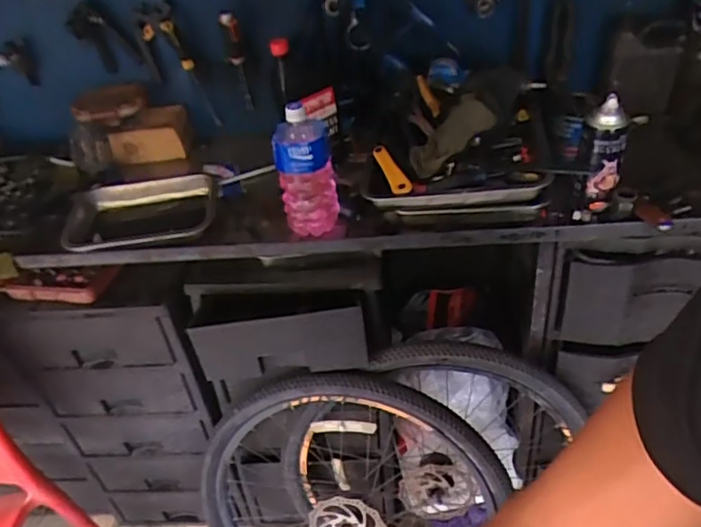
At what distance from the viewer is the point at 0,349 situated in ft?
3.785

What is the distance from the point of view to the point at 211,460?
3.927 ft

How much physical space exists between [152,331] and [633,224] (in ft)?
2.743

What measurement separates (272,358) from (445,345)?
311mm

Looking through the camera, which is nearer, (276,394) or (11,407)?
(276,394)

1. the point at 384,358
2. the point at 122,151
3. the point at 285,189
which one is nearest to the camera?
the point at 285,189

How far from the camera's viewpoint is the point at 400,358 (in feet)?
3.507

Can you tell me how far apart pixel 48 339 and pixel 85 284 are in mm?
140

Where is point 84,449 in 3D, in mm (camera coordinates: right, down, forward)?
(-604, 421, 1335)

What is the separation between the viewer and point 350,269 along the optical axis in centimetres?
103.9

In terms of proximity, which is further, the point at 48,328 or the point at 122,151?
the point at 122,151

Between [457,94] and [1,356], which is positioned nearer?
[457,94]

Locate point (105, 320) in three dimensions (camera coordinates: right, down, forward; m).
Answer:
(-0.445, 0.103, 1.069)

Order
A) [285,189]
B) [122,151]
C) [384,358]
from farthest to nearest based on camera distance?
[122,151], [384,358], [285,189]

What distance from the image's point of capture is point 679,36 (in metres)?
1.049

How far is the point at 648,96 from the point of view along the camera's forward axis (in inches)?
43.41

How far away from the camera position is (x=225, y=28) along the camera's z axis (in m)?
1.139

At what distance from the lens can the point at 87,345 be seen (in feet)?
3.671

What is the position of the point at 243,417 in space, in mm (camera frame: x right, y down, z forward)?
(-207, 296, 1136)

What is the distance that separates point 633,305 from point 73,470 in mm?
1317

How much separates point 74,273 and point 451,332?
804 mm

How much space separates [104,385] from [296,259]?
507 mm

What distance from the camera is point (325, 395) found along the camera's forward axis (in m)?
1.091
